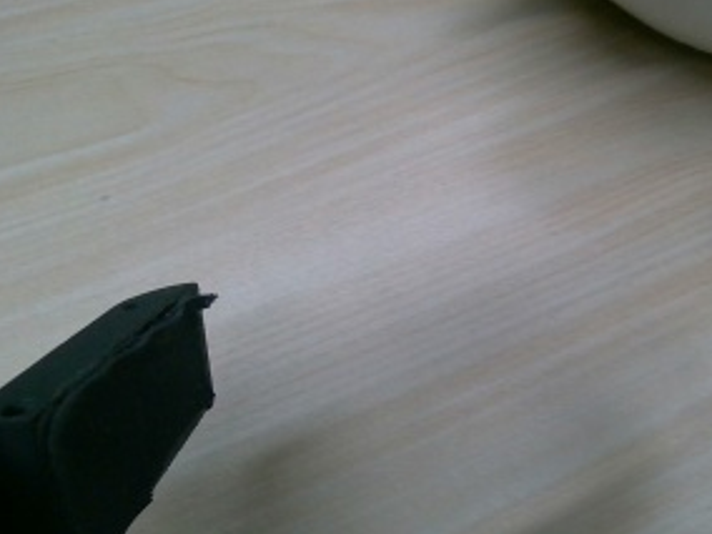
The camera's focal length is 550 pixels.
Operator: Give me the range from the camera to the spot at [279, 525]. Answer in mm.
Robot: 107
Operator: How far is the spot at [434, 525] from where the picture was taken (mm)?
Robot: 104
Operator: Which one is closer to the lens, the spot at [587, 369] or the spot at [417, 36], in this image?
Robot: spot at [587, 369]
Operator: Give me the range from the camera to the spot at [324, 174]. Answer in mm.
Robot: 146
